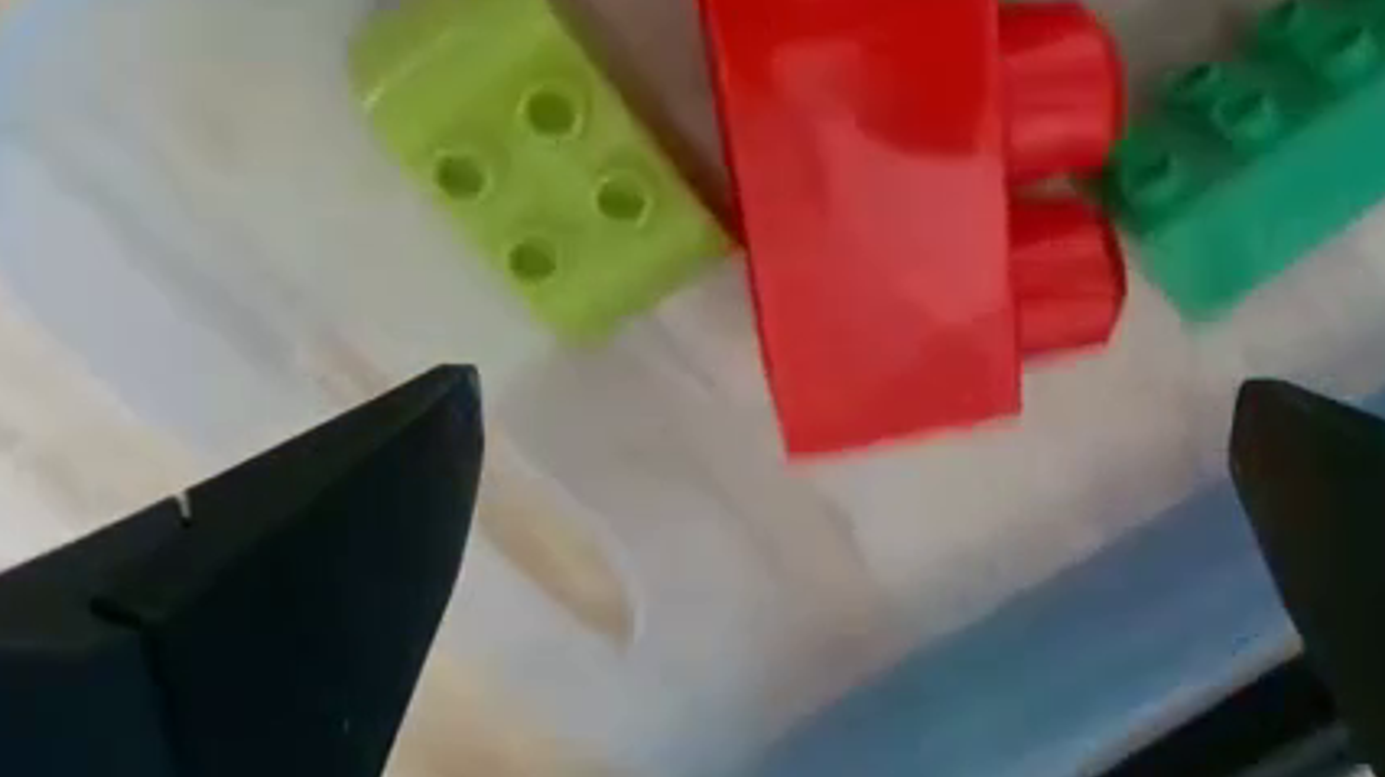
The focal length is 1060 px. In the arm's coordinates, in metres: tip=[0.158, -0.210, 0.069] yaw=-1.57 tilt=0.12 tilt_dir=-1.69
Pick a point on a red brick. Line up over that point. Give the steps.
Red brick: pixel (859, 134)
Going straight down, the gripper lands at: (804, 261)
Error right in the picture ≈ 0.007 m
Error up in the picture ≈ 0.018 m
Picture right, in the arm's axes = (cos(yaw), sin(yaw)) = (cos(-1.57), sin(-1.57)) = (0.001, -1.000)
Picture up, in the arm's axes = (-sin(yaw), cos(yaw)) = (1.000, 0.001)
Move = error right * picture right + error up * picture up = 0.007 * (0.001, -1.000) + 0.018 * (1.000, 0.001) = (0.018, -0.007) m
New position = tip + move = (0.158, -0.210) + (0.018, -0.007) = (0.176, -0.217) m
Length of the move = sqrt(0.018^2 + (-0.007)^2) = 0.019 m
Lined up before moving (within 0.02 m)? 0.019 < 0.02, so yes
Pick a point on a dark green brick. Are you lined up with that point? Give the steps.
Dark green brick: pixel (1337, 118)
Going straight down, the gripper lands at: (804, 261)
Error right in the picture ≈ 0.078 m
Error up in the picture ≈ 0.018 m
Picture right, in the arm's axes = (cos(yaw), sin(yaw)) = (cos(-1.57), sin(-1.57)) = (0.001, -1.000)
Picture up, in the arm's axes = (-sin(yaw), cos(yaw)) = (1.000, 0.001)
Move = error right * picture right + error up * picture up = 0.078 * (0.001, -1.000) + 0.018 * (1.000, 0.001) = (0.018, -0.078) m
New position = tip + move = (0.158, -0.210) + (0.018, -0.078) = (0.176, -0.288) m
Length of the move = sqrt(0.018^2 + (-0.078)^2) = 0.080 m
Lined up (within 0.02 m)? 0.080 >= 0.02, so no
